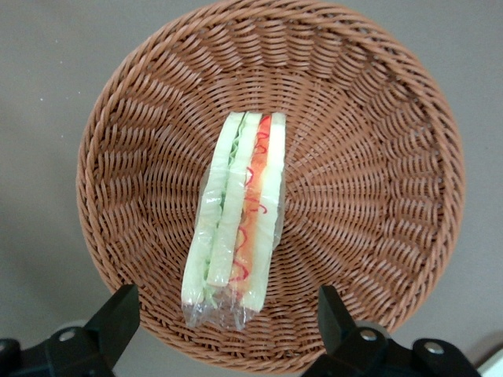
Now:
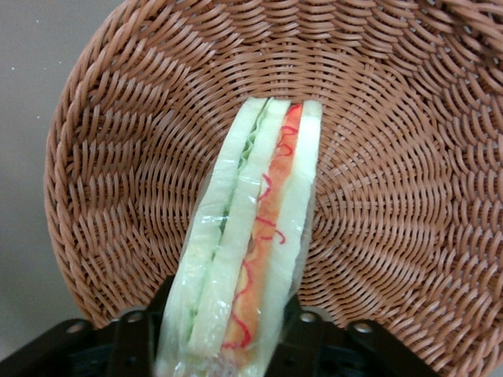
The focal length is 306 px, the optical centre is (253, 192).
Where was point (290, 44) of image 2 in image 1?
[257, 70]
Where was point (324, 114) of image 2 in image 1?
[287, 121]
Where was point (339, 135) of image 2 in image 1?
[299, 136]
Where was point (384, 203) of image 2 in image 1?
[337, 185]
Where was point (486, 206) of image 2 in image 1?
[410, 182]
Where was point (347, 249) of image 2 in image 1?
[313, 224]
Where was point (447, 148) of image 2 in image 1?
[381, 142]
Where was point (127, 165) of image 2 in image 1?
[137, 169]
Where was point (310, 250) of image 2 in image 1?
[284, 227]
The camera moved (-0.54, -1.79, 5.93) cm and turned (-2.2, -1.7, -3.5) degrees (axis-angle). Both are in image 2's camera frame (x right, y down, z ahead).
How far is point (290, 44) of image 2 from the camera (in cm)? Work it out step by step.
Same point in image 1: (257, 70)
Lens distortion: small
Without the rotation = (257, 70) rotated by (2.2, 1.7, 3.5) degrees = (274, 57)
Disparity in x = 274 - 290 = -16 px
Pixels from centre = 274 - 253 = 21 px
Depth = (focal length · move right - pixels from centre · move ahead) / disparity = (306 · (-0.54) - 21 · 5.93) / (-16) = (-165.24 - 124.53) / (-16) = -289.77 / (-16) = 18.1 cm
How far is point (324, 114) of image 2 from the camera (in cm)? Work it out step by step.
Same point in image 1: (287, 121)
Lens distortion: small
Without the rotation = (287, 121) rotated by (2.2, 1.7, 3.5) degrees = (301, 111)
Disparity in x = 301 - 324 = -23 px
Pixels from centre = 301 - 253 = 48 px
Depth = (focal length · move right - pixels from centre · move ahead) / disparity = (306 · (-0.54) - 48 · 5.93) / (-23) = (-165.24 - 284.64) / (-23) = -449.88 / (-23) = 19.6 cm
